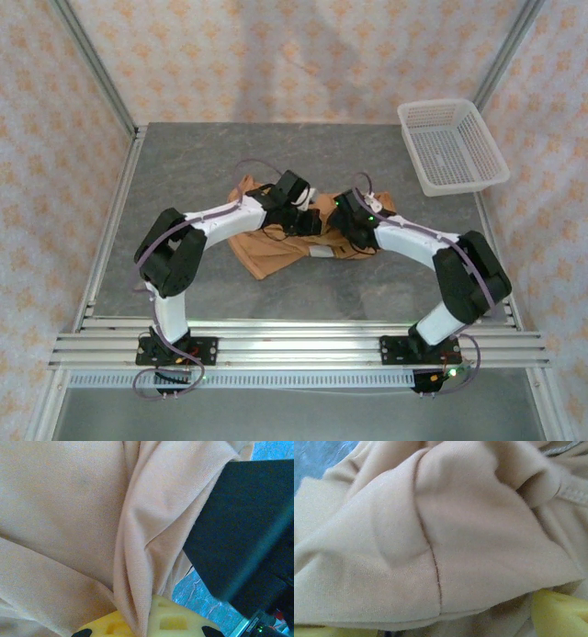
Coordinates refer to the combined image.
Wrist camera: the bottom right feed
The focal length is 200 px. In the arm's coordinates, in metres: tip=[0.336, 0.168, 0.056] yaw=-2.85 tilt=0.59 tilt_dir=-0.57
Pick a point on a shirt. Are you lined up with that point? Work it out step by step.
Shirt: pixel (443, 537)
Going straight down, the gripper lands at: (456, 598)
Offset right in the image ~ 0.002 m
Offset up in the image ~ 0.032 m
Image right, in the arm's axes = (cos(yaw), sin(yaw)) = (cos(-2.85), sin(-2.85)) = (-0.958, -0.287)
Image up, in the arm's axes = (-sin(yaw), cos(yaw)) = (0.287, -0.958)
Move = offset right * image right + offset up * image up = 0.002 * (-0.958, -0.287) + 0.032 * (0.287, -0.958) = (0.007, -0.031) m
New position = tip + move = (0.336, 0.168) + (0.007, -0.031) = (0.343, 0.137) m
Distance to move = sqrt(0.007**2 + (-0.031)**2) = 0.032 m
Lined up (within 0.02 m)? 0.032 >= 0.02, so no
